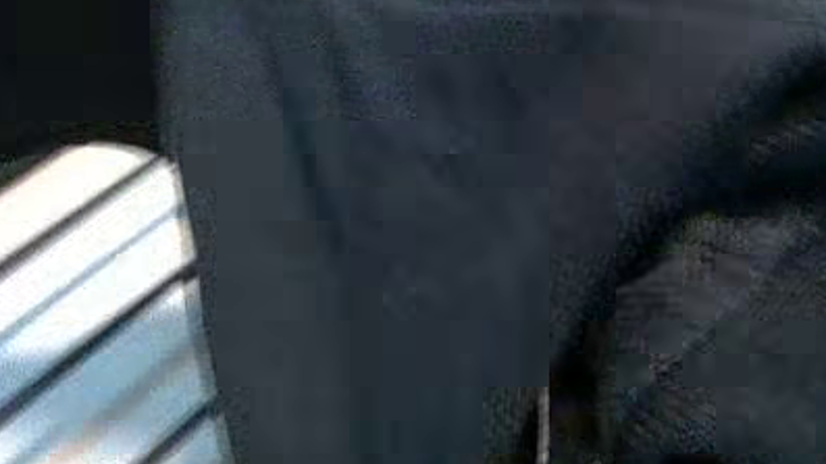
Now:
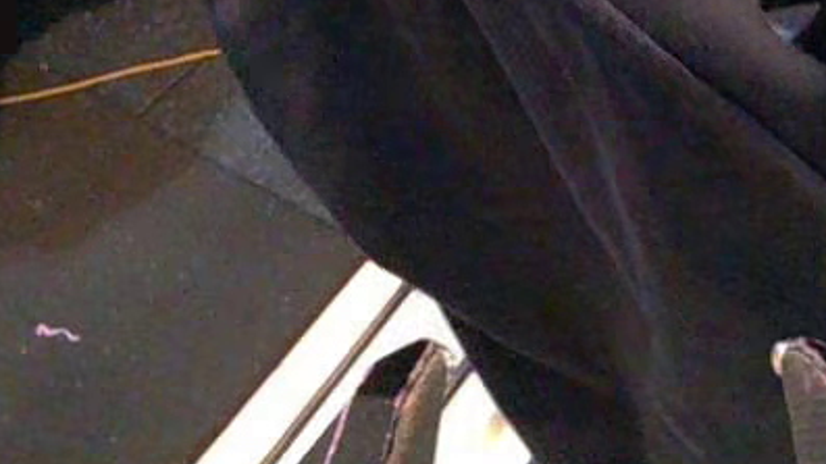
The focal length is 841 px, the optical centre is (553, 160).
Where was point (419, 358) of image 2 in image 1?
on the gripper
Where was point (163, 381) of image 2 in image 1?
out of view
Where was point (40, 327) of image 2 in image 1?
out of view
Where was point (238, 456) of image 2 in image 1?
out of view
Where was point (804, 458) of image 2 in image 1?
on the gripper
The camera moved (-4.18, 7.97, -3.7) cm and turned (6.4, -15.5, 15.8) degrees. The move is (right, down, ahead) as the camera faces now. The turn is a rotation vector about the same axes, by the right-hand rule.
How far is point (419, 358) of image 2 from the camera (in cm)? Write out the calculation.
In image 1: it moves with the camera, so can't triangulate
Estimated depth ~ 9.9 cm
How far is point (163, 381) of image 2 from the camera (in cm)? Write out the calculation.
In image 1: out of view, so can't triangulate
Estimated depth ~ 96.5 cm
